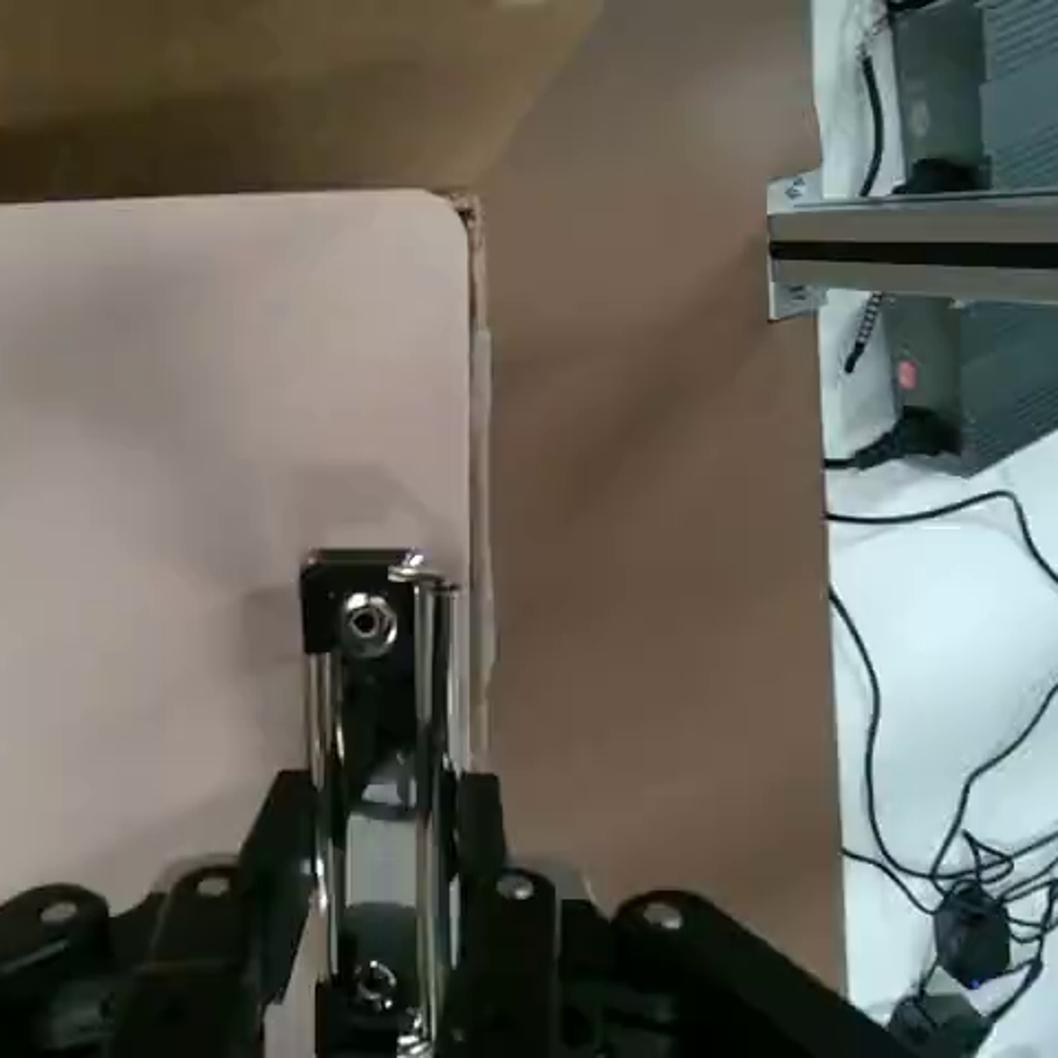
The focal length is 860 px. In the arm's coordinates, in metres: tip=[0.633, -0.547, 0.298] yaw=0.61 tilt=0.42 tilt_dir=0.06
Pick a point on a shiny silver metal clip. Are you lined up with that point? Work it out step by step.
Shiny silver metal clip: at (380, 792)
Where the gripper would land: (390, 818)
Offset right in the picture ≈ -0.004 m
Offset up in the picture ≈ 0.011 m
Picture right, in the arm's axes = (cos(yaw), sin(yaw)) = (cos(0.61), sin(0.61)) = (0.820, 0.573)
Picture up, in the arm's axes = (-sin(yaw), cos(yaw)) = (-0.573, 0.820)
Move = offset right × picture right + offset up × picture up = -0.004 × (0.820, 0.573) + 0.011 × (-0.573, 0.820) = (-0.010, 0.007) m
Target = tip + move = (0.633, -0.547) + (-0.010, 0.007) = (0.623, -0.540) m
Length of the move = √((-0.010)² + 0.007²) = 0.012 m
Lined up (within 0.02 m)? 0.012 < 0.02, so yes
